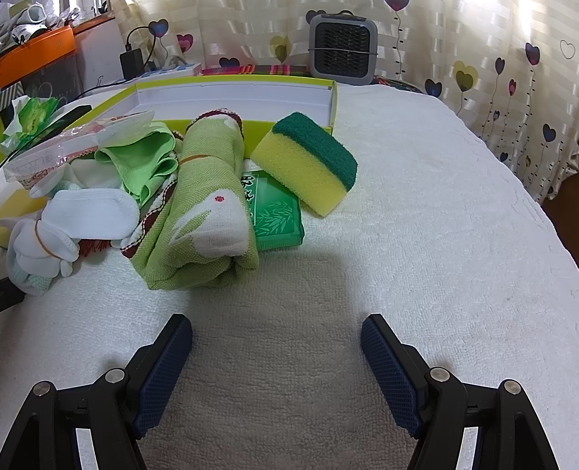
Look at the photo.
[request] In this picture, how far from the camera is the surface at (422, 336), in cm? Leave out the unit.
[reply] 11.5
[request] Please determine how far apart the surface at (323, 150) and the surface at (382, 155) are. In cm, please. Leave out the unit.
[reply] 10.9
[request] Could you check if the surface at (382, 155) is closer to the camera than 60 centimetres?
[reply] yep
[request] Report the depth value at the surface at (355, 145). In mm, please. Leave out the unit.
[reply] 243
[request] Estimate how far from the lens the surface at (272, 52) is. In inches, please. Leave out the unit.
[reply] 20.6
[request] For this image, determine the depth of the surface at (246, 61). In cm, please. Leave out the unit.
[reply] 53.5
